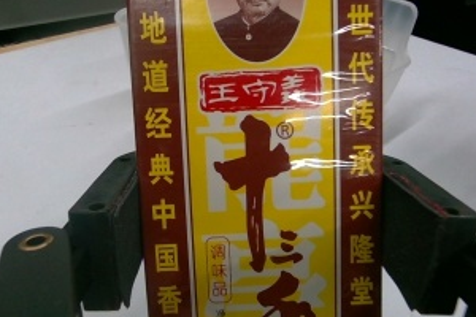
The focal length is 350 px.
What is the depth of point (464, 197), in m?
0.259
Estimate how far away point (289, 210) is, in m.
0.076
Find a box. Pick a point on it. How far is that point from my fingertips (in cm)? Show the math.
Where the fingertips would meet: pixel (251, 178), depth ≈ 11.4 cm
Box: pixel (257, 99), depth ≈ 7.3 cm
Forward = object depth - fingertip depth = 7.3 - 11.4 = -4.1 cm
Right of the fingertips ≈ -0.2 cm
Down from the fingertips ≈ -1.9 cm
Distance = √(forward² + right² + down²) = √((-4.1)² + (-0.2)² + (-1.9)²) = 4.5 cm
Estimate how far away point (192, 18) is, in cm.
7.1
